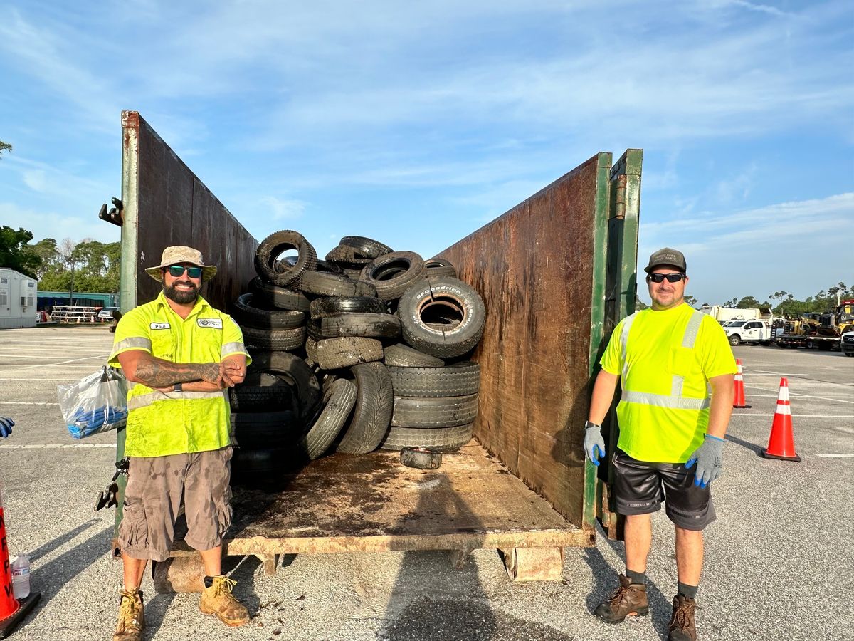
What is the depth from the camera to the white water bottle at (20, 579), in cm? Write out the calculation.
Edges: (20, 553), (22, 599)
True span across the line of sight ≈ 24.7 cm
Span in pixels = √((22 − 20)² + (599 − 553)²) = 46 px
Focal length ≈ 540 px
Depth = focal length × true span ÷ span in pixels = 540 × 24.7 ÷ 46 = 290.0 cm
